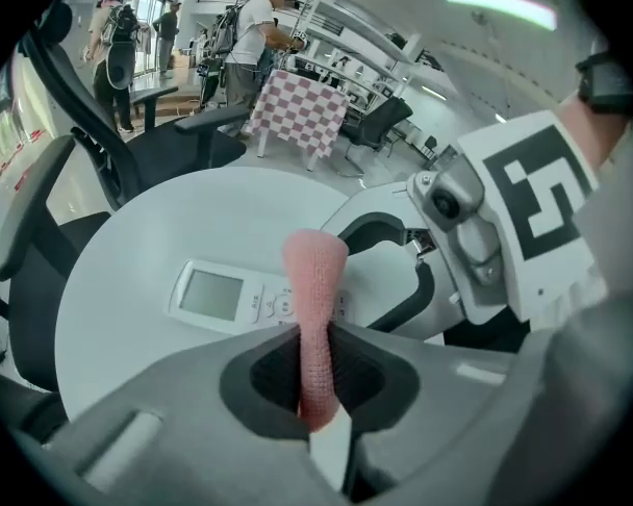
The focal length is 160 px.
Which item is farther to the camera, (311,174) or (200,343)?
(311,174)

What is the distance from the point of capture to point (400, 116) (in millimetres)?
1150

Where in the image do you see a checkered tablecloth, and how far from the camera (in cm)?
[297,111], 97.5 cm

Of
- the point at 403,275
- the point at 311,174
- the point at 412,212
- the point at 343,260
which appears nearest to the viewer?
the point at 412,212

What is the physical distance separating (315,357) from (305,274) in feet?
0.173

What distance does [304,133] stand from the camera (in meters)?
1.141

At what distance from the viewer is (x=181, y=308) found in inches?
4.43

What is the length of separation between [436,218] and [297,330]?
0.360ft

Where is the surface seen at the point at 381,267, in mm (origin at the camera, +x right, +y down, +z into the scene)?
(100, 22, 233)

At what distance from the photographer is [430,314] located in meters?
0.085

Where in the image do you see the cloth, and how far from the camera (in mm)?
(313, 297), 99 mm

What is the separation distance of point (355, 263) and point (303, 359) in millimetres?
150

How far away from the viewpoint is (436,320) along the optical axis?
0.271 ft

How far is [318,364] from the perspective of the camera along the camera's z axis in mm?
84

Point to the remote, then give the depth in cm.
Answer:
(233, 295), 13.9 cm

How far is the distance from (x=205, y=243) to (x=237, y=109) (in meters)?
0.519

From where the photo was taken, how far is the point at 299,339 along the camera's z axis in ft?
0.296

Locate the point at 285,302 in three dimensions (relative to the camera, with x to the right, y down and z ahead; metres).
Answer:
(-0.031, 0.050, 0.153)

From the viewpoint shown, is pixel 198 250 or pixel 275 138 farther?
pixel 275 138

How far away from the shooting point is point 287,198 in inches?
8.90
